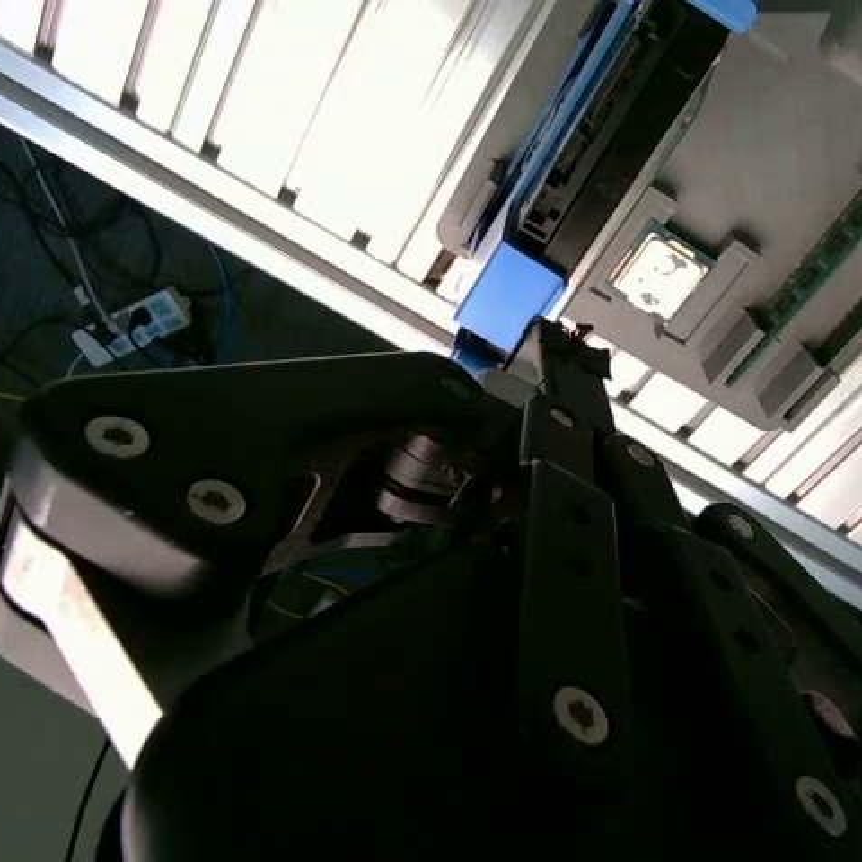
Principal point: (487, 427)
Tell me the x, y and z of the disk as seen from the camera, in metres, with x right, y forward, z up.
[0.005, 0.189, 0.033]
Estimate the offset from the camera to the processor chip in metres, expressed along x right, y forward, z up.
[0.077, 0.321, 0.070]
